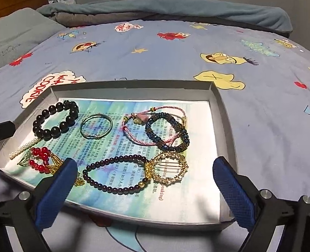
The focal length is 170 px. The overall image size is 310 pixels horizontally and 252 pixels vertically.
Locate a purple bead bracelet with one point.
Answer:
(115, 160)

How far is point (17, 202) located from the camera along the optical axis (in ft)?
0.176

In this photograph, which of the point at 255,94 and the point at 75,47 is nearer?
the point at 255,94

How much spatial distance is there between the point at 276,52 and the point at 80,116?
0.654 meters

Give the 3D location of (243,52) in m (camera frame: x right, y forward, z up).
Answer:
(0.281, 0.440, 0.223)

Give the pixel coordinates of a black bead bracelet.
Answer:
(46, 114)

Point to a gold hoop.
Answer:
(153, 166)

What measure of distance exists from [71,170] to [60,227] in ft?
0.265

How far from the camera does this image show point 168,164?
17.8 cm

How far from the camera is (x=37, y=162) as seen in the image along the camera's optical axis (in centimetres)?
18.1

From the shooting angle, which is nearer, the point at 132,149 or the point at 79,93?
the point at 132,149

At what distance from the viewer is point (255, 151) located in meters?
0.176

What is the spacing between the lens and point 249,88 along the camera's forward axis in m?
0.280

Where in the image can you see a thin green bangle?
[97,116]

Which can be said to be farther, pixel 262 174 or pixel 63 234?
pixel 262 174

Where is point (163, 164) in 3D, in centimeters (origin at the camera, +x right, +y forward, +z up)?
(0.9, 17.7, -4.2)

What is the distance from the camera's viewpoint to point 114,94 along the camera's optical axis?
266 millimetres

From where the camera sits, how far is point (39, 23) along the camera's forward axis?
0.755 meters

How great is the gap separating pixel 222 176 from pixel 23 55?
84.8 cm

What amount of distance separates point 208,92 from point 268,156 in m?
0.127

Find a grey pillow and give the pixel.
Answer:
[8,43]

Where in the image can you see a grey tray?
[225, 120]

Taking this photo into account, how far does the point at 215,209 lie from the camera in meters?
0.134
